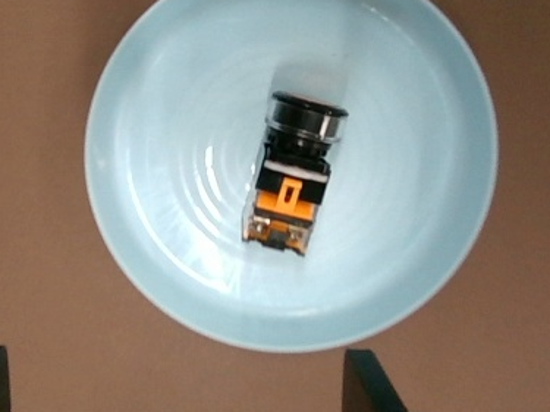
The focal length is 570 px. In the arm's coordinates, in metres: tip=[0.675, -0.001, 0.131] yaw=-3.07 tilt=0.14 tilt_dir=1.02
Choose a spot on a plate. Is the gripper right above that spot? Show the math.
Plate: at (165, 233)
Spot straight below the gripper: (212, 241)
Error right in the picture ≈ -0.024 m
Error up in the picture ≈ 0.005 m
Picture right, in the arm's axes = (cos(yaw), sin(yaw)) = (cos(-3.07), sin(-3.07)) = (-0.997, -0.072)
Picture up, in the arm's axes = (-sin(yaw), cos(yaw)) = (0.072, -0.997)
Move = error right × picture right + error up × picture up = -0.024 × (-0.997, -0.072) + 0.005 × (0.072, -0.997) = (0.024, -0.003) m
Goal = tip + move = (0.675, -0.001) + (0.024, -0.003) = (0.699, -0.004) m
Length of the move = √(0.024² + (-0.003)²) = 0.024 m
Lined up (within 0.02 m)? 0.024 ≥ 0.02, so no
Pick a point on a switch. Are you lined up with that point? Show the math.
Switch: at (294, 175)
Spot straight below the gripper: (212, 241)
Error right in the picture ≈ 0.038 m
Error up in the picture ≈ 0.041 m
Picture right, in the arm's axes = (cos(yaw), sin(yaw)) = (cos(-3.07), sin(-3.07)) = (-0.997, -0.072)
Picture up, in the arm's axes = (-sin(yaw), cos(yaw)) = (0.072, -0.997)
Move = error right × picture right + error up × picture up = 0.038 × (-0.997, -0.072) + 0.041 × (0.072, -0.997) = (-0.035, -0.044) m
Goal = tip + move = (0.675, -0.001) + (-0.035, -0.044) = (0.640, -0.045) m
Length of the move = √((-0.035)² + (-0.044)²) = 0.056 m
Lined up (within 0.02 m)? 0.056 ≥ 0.02, so no
